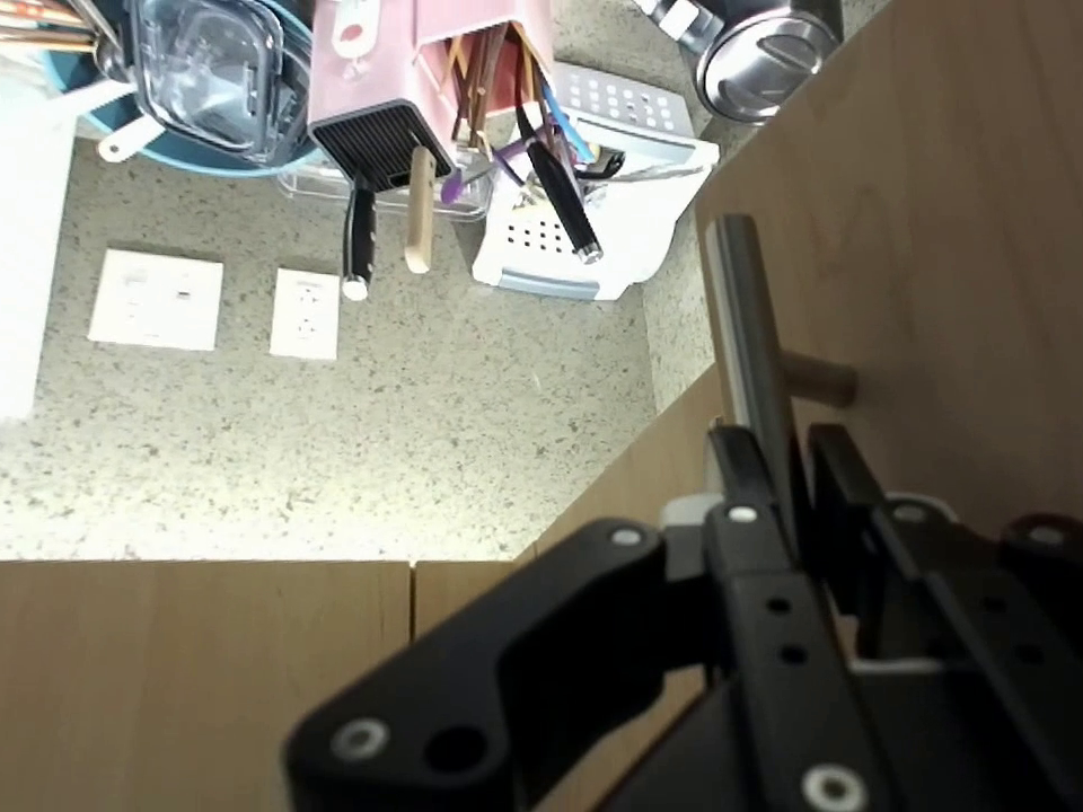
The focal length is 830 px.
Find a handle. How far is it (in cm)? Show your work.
Pixel: (121, 144)
Endpoints: (102, 156), (157, 122)
Apparent size = sqrt((157 - 102)^2 + (156 - 122)^2) = 65 px
Real size: about 6.3 cm
Distance = focal length * real size / apparent size = 830 * 6.3 / 65 = 80.4 cm
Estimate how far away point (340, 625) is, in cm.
55.7
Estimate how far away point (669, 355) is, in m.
1.068
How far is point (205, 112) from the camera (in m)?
0.792
